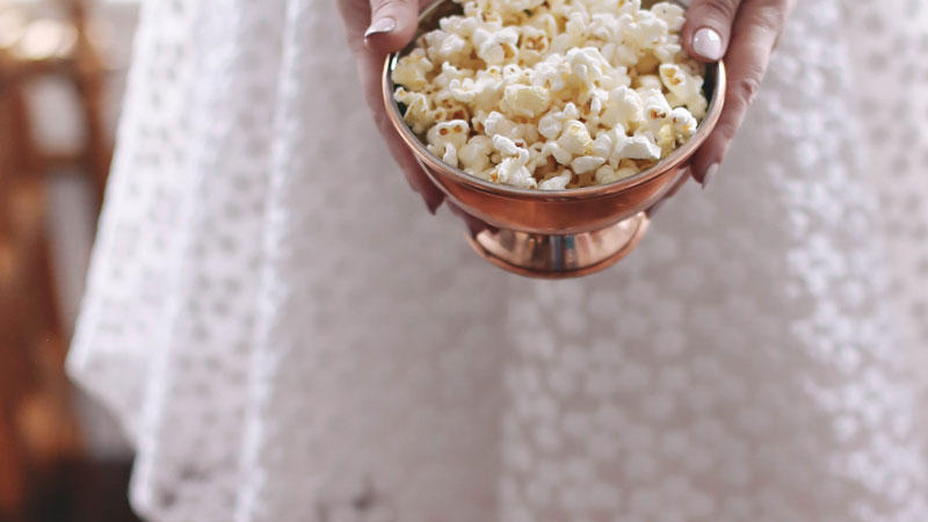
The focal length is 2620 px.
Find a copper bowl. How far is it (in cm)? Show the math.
Location: (557, 212)
Opposite edges: (459, 212), (720, 111)
Size in the image = √((720 - 459)² + (212 - 111)²) = 280 px
True size ≈ 11.3 cm
Depth = focal length · true size / size in the image = 2620 · 11.3 / 280 = 105.7 cm
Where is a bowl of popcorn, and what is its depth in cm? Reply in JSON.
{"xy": [550, 108], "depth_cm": 105.7}
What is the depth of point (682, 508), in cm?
125.9
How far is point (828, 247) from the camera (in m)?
1.25
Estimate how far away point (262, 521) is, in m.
1.28
